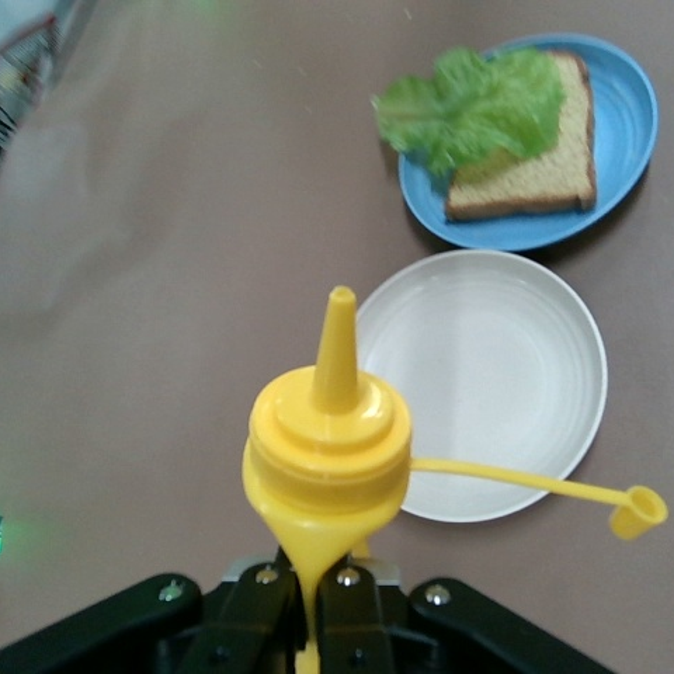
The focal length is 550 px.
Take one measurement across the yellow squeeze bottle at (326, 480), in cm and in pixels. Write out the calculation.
Actual span ~ 4.1 cm
Endpoints: (244, 477), (408, 483)
Span in the image = sqrt((408 - 244)**2 + (483 - 477)**2) = 164 px
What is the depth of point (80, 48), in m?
0.87
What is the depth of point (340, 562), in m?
0.12
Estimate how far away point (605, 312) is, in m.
0.38
